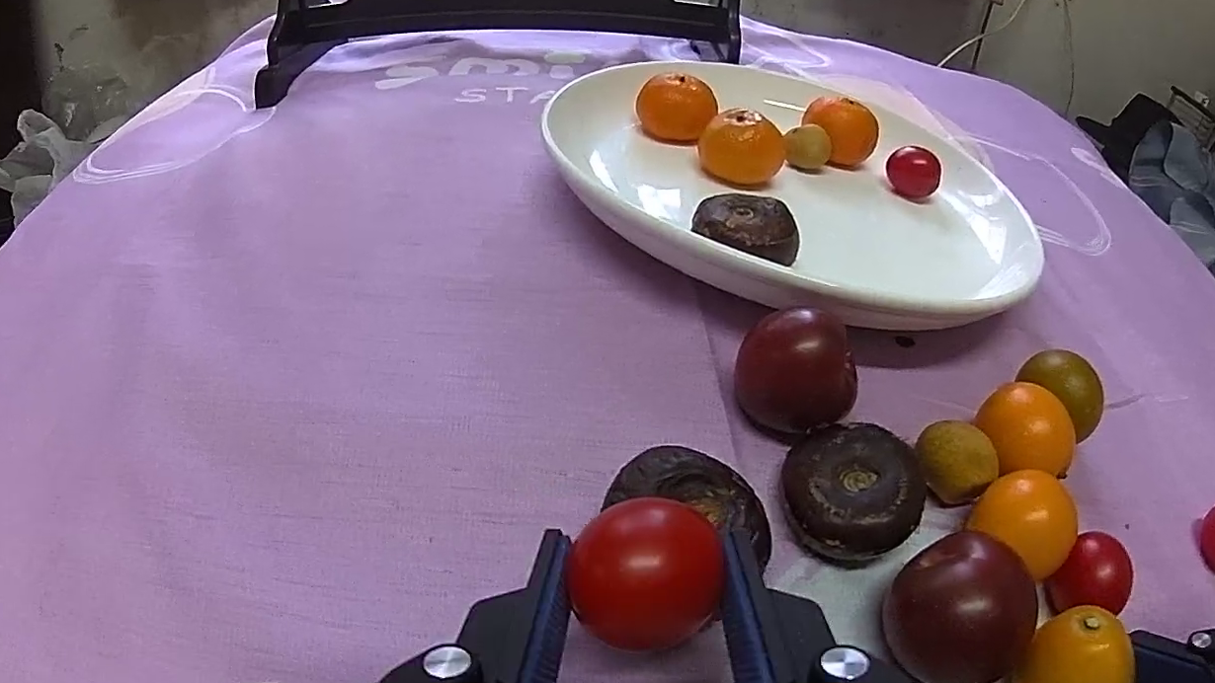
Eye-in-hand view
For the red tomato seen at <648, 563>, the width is 2.8 cm.
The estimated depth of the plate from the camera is 27.1 cm.
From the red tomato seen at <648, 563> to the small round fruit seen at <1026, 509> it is 11.6 cm.
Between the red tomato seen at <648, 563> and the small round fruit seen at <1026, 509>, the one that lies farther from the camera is the small round fruit.
